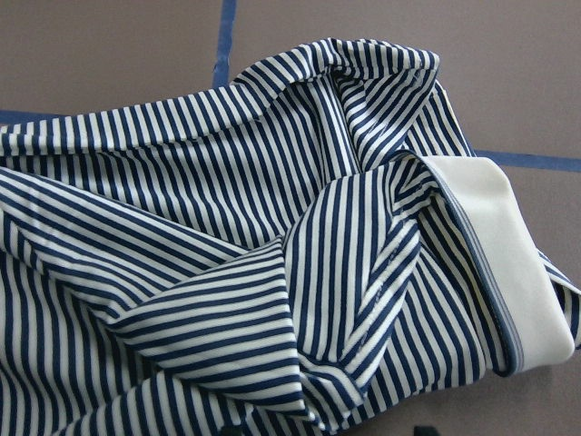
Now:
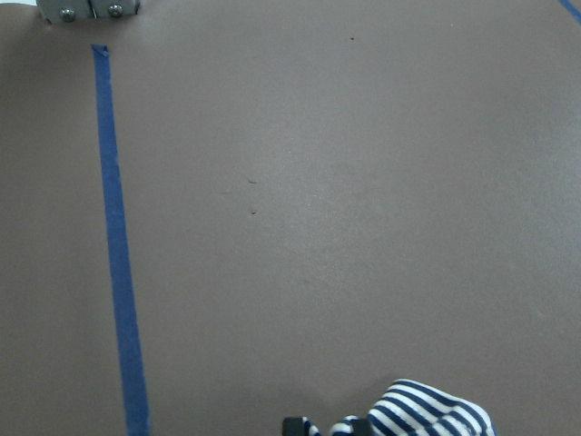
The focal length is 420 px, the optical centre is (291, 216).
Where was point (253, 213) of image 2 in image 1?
out of view
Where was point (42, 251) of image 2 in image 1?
out of view
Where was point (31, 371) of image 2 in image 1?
out of view
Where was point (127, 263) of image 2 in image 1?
out of view
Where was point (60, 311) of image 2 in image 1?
out of view
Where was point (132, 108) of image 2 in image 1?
out of view
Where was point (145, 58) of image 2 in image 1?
out of view
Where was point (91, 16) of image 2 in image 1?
out of view
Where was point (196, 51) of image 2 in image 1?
out of view
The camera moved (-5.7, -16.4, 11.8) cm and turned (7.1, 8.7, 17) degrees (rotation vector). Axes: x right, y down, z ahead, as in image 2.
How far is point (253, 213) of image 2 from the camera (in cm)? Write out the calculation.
Same point in image 1: out of view, so can't triangulate
Estimated depth ≈ 24.1 cm
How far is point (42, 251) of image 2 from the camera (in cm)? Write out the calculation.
Same point in image 1: out of view, so can't triangulate
Estimated depth ≈ 21.7 cm
